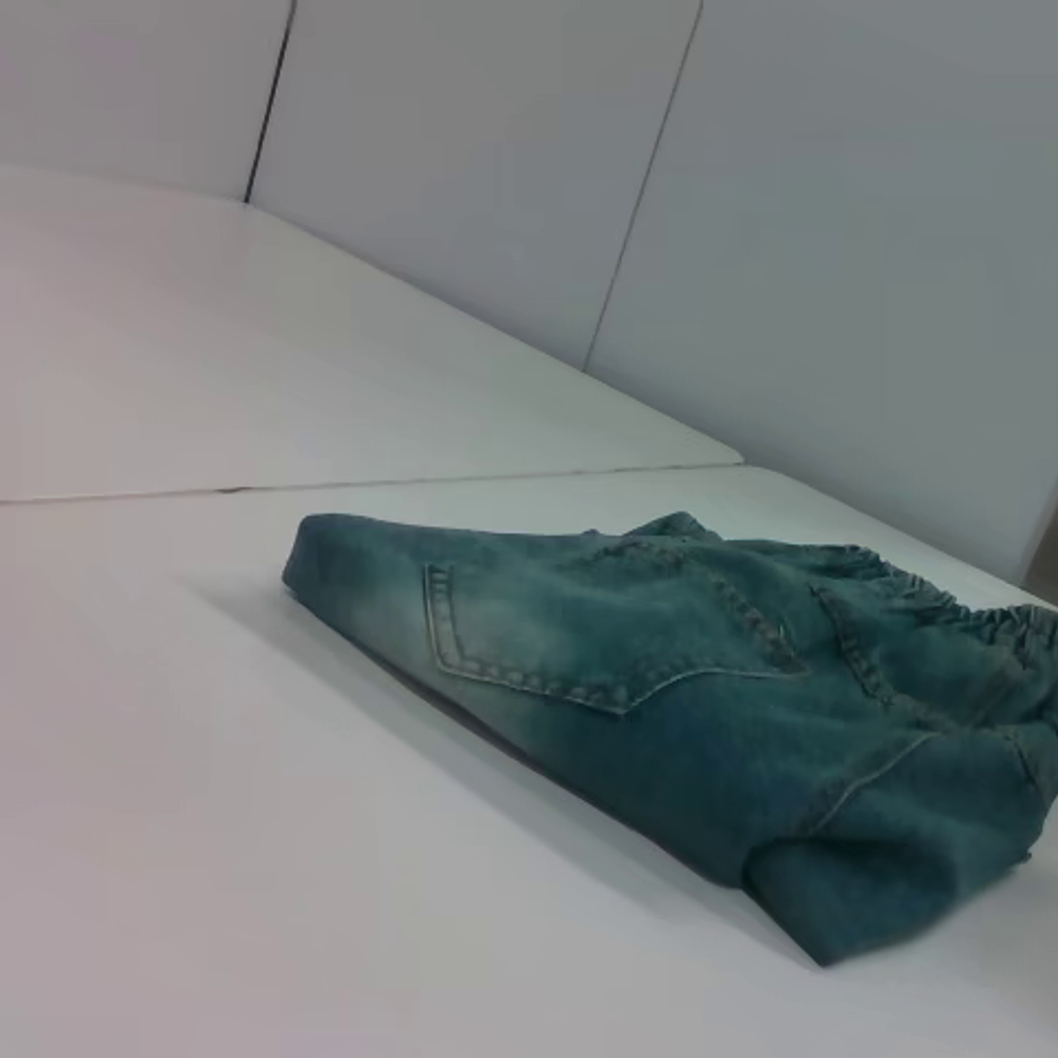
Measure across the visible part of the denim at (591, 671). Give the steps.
Physical size ≈ 29.1 cm
Endpoints: (288, 569), (1042, 823)
Size in the image = √((1042 - 288)² + (823 - 569)²) = 796 px
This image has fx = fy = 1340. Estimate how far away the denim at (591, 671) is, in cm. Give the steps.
Depth = focal length · physical size / size in the image = 1340 · 29.1 / 796 = 49.0 cm
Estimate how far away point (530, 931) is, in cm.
36.0
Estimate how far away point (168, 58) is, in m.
1.139
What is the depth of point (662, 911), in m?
0.391
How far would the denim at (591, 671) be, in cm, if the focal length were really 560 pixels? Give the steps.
Depth = focal length · physical size / size in the image = 560 · 29.1 / 796 = 20.5 cm
